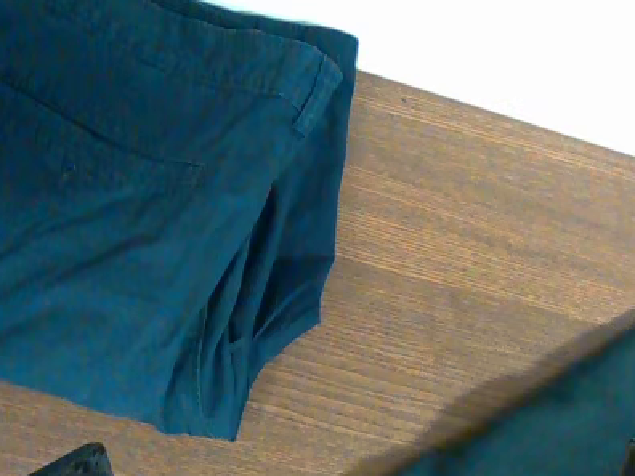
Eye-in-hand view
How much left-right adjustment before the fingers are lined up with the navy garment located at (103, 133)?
Left: 14.7 centimeters
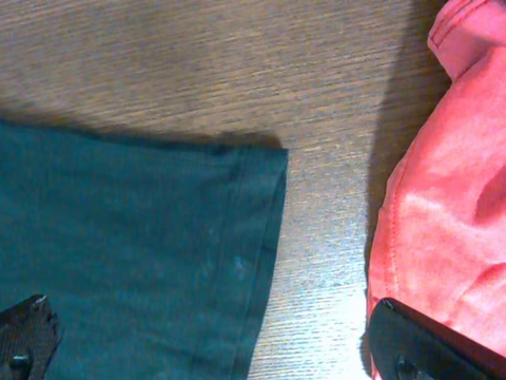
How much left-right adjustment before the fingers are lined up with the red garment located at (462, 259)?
Right: 12.5 centimeters
